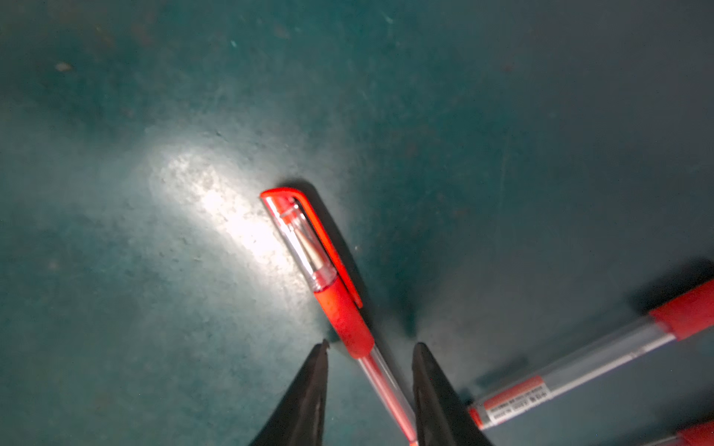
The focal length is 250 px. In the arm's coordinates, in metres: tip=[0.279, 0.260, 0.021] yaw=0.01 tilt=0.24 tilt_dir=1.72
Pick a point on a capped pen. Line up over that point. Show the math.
Capped pen: pixel (341, 313)
Where the gripper would land: (366, 358)
Gap right in the picture: about -0.009 m
Gap up in the picture: about 0.018 m
Picture right, in the arm's axes = (cos(yaw), sin(yaw)) = (cos(0.01), sin(0.01)) = (1.000, 0.010)
Picture up, in the arm's axes = (-sin(yaw), cos(yaw)) = (-0.010, 1.000)
Move = gap right * picture right + gap up * picture up = -0.009 * (1.000, 0.010) + 0.018 * (-0.010, 1.000) = (-0.009, 0.018) m
New position = tip + move = (0.279, 0.260) + (-0.009, 0.018) = (0.270, 0.278) m
Length of the move = sqrt((-0.009)^2 + 0.018^2) = 0.02012 m
Already lined up (within 0.02 m)? 0.02012 >= 0.02, so no
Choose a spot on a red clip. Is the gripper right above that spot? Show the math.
Red clip: pixel (329, 248)
Where the gripper would land: (366, 358)
Gap right in the picture: about -0.014 m
Gap up in the picture: about 0.040 m
Picture right, in the arm's axes = (cos(yaw), sin(yaw)) = (cos(0.01), sin(0.01)) = (1.000, 0.010)
Picture up, in the arm's axes = (-sin(yaw), cos(yaw)) = (-0.010, 1.000)
Move = gap right * picture right + gap up * picture up = -0.014 * (1.000, 0.010) + 0.040 * (-0.010, 1.000) = (-0.014, 0.040) m
New position = tip + move = (0.279, 0.260) + (-0.014, 0.040) = (0.265, 0.300) m
Length of the move = sqrt((-0.014)^2 + 0.040^2) = 0.042 m
Lined up (within 0.02 m)? 0.042 >= 0.02, so no
